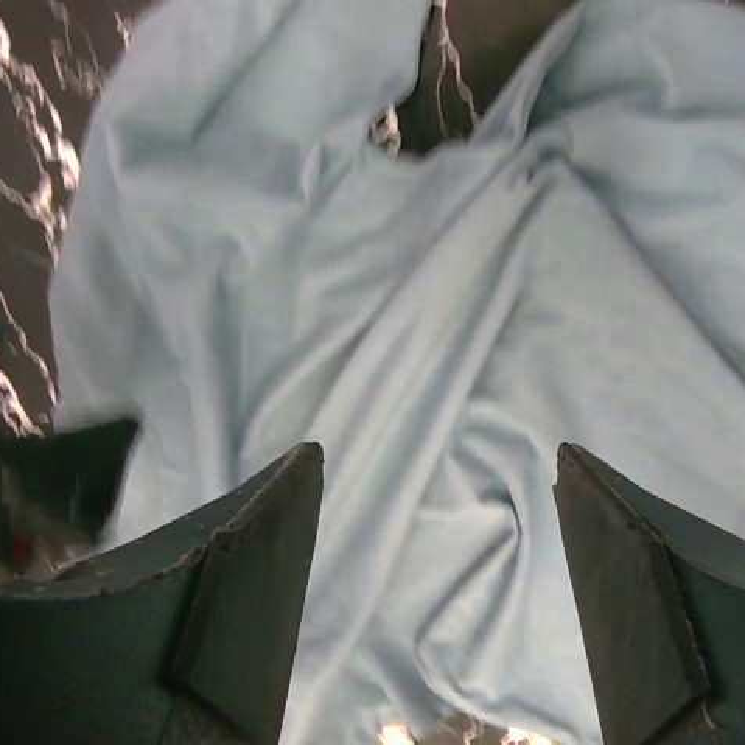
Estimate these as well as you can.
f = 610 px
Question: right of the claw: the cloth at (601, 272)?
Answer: yep

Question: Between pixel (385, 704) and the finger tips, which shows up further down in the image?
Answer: pixel (385, 704)

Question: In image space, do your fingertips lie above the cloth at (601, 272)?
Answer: nope

